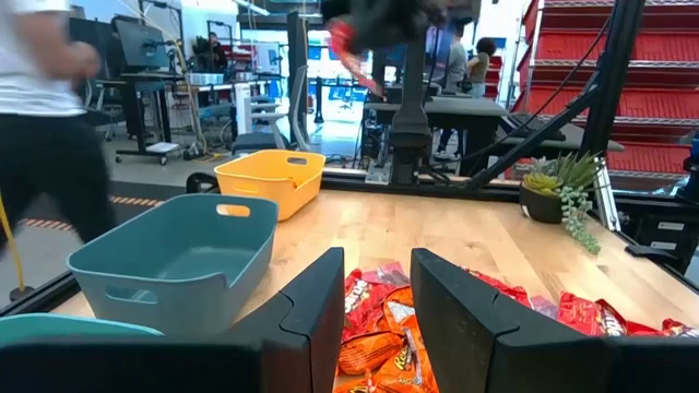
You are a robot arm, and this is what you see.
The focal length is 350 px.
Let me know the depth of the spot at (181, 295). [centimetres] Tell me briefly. Relative to the camera, the spot at (181, 295) sits at a depth of 28.4 centimetres.
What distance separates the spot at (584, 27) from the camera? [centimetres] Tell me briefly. The spot at (584, 27) lies at roughly 204.5 centimetres from the camera.
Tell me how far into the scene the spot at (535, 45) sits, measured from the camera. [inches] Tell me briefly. Along the camera's viewing axis, the spot at (535, 45) is 82.9 inches out.
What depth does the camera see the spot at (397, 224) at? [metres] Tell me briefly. The spot at (397, 224) lies at roughly 0.606 metres from the camera.
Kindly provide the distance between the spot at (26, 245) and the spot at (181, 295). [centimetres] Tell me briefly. The distance separating the spot at (26, 245) and the spot at (181, 295) is roughly 238.9 centimetres.
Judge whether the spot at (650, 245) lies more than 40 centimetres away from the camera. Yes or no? Yes
